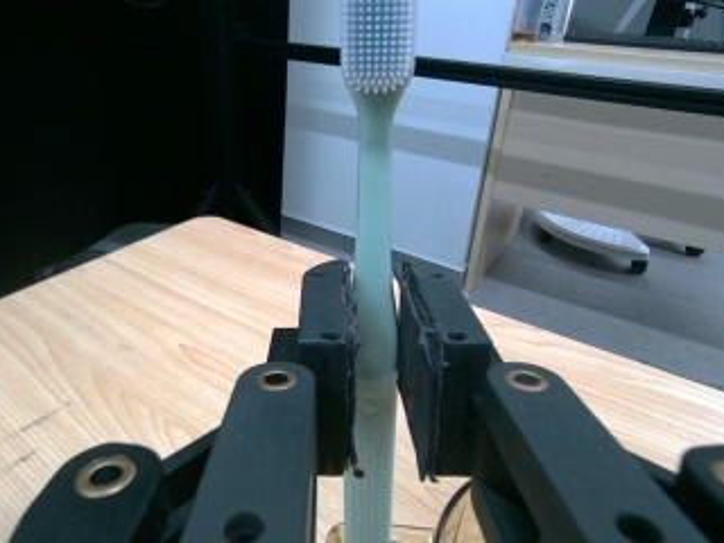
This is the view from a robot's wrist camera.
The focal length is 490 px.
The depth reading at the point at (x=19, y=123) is 116.7 cm.
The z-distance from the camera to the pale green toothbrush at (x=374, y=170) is 9.5 cm.
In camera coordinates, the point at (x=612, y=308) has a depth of 166.6 cm.
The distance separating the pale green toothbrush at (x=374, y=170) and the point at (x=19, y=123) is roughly 141.7 cm.
